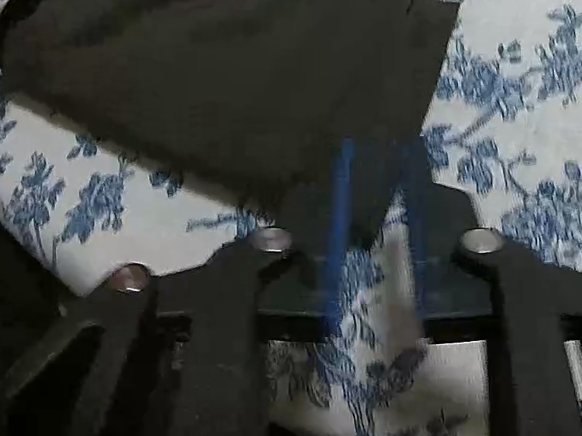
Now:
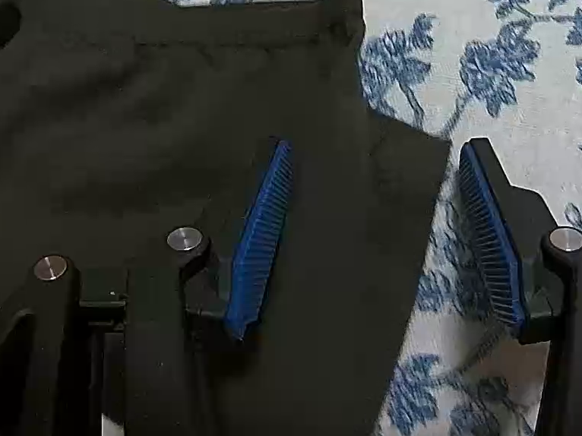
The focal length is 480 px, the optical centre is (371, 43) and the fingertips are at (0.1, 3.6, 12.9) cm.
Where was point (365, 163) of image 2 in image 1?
[402, 14]
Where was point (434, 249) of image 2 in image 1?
[447, 63]
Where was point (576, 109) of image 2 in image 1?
out of view
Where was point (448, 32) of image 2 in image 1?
out of view
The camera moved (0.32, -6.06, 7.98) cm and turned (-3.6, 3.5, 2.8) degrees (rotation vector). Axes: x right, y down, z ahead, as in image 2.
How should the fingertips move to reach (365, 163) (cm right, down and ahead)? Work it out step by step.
Same point in image 1: (402, 14)
Lens distortion: small
With the camera's turn undone = (402, 14) rotated by (3.6, -3.5, -2.8) degrees = (371, -17)
Parallax in y = -17 - 163 = -180 px
Pixels from centre = -17 - 43 = -60 px
Depth = (focal length * move down - pixels from centre * move ahead) / parallax = (480 * (-6.06) - (-60) * 7.98) / (-180) = (-2908.8 - (-478.8)) / (-180) = -2430 / (-180) = 13.5 cm
Right of the camera = (x - centre x) * depth / focal length = (365 - 371) * 13.5 / 480 = -0.2 cm
Down from the camera = (y - centre y) * depth / focal length = (163 - 43) * 13.5 / 480 = 3.4 cm
Offset = (right, down, depth) - fingertips = (-0.2, 3.4, 13.5) - (0.1, 3.6, 12.9) = (-0.3, -0.2, 0.6) cm
Would the fingertips close on that exact spot? maybe
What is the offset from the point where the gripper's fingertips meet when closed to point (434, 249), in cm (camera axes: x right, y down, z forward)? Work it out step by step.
Same point in image 1: (447, 63)
Lens distortion: significant, but it mostly cancels in the depth
With the camera's turn undone = (447, 63) rotated by (3.6, -3.5, -2.8) degrees = (417, 30)
Parallax in y = 30 - 249 = -219 px
Pixels from centre = 30 - 43 = -13 px
Depth = (focal length * move down - pixels from centre * move ahead) / parallax = (480 * (-6.06) - (-13) * 7.98) / (-219) = (-2908.8 - (-103.74)) / (-219) = -2805.06 / (-219) = 12.8 cm
Right of the camera: about 1.8 cm
Down from the camera: about 5.9 cm
Offset = (right, down, depth) - fingertips = (1.8, 5.9, 12.8) - (0.1, 3.6, 12.9) = (1.7, 2.3, -0.1) cm
Would the fingertips close on that exact spot? no
